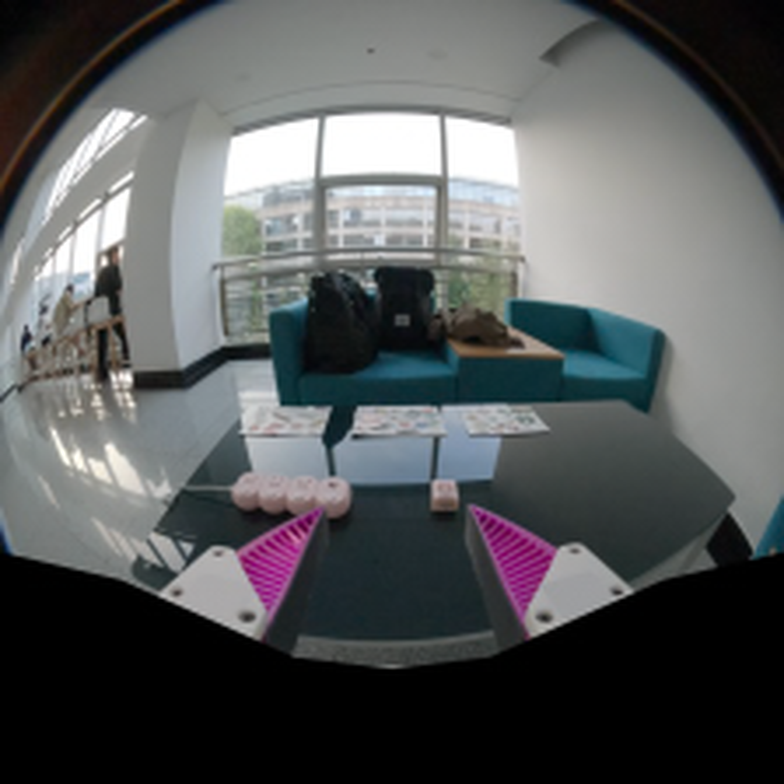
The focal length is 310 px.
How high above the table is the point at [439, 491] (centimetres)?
Measured up from the table, the point at [439, 491] is at 3.0 cm.
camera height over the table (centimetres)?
The camera is 34.1 cm above the table.
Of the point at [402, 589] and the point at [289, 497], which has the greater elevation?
Of the point at [402, 589] and the point at [289, 497], the point at [289, 497] is higher.
